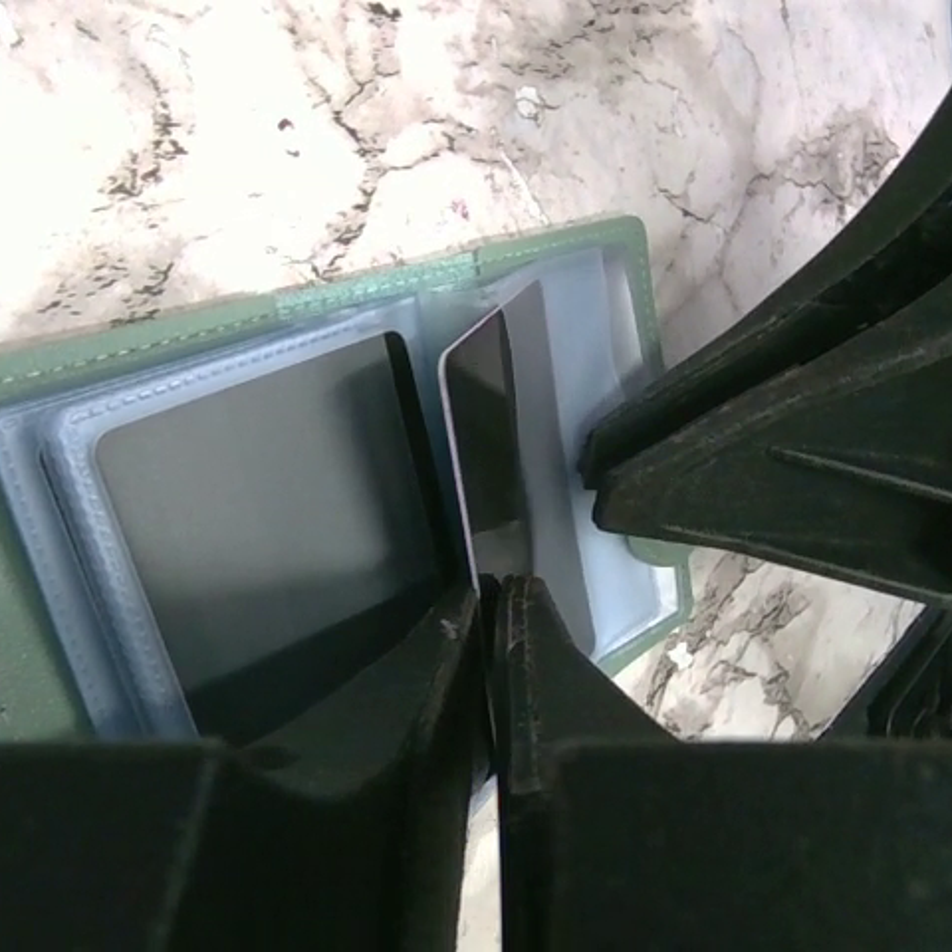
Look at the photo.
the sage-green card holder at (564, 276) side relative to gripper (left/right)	right
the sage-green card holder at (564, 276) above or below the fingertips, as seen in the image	above
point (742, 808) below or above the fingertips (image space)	below
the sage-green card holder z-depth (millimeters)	181
